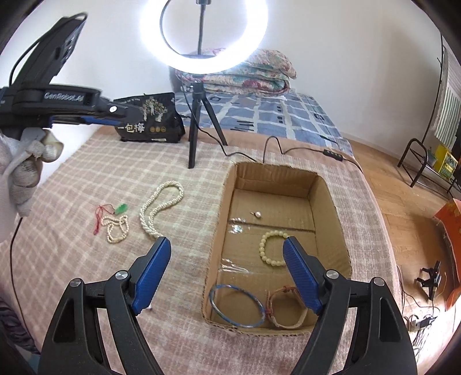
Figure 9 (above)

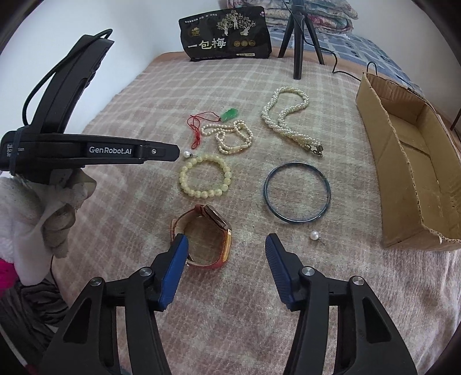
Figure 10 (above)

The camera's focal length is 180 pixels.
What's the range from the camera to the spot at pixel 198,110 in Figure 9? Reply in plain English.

In camera coordinates, the spot at pixel 198,110 in Figure 9 has a depth of 367 millimeters.

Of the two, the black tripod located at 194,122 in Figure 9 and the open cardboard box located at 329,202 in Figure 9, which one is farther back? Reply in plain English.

Of the pair the black tripod located at 194,122 in Figure 9 and the open cardboard box located at 329,202 in Figure 9, the one farther out is the black tripod.

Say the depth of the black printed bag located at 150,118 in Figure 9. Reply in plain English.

The distance from the camera to the black printed bag located at 150,118 in Figure 9 comes out to 444 millimeters.

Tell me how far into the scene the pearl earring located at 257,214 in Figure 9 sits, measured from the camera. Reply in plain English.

The pearl earring located at 257,214 in Figure 9 lies at roughly 290 millimeters from the camera.

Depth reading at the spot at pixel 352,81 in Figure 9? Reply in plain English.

The spot at pixel 352,81 in Figure 9 appears at a camera distance of 1011 millimeters.

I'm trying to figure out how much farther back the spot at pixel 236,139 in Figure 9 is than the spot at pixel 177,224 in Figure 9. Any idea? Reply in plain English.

The depth of the spot at pixel 236,139 in Figure 9 exceeds that of the spot at pixel 177,224 in Figure 9 by 217 millimeters.

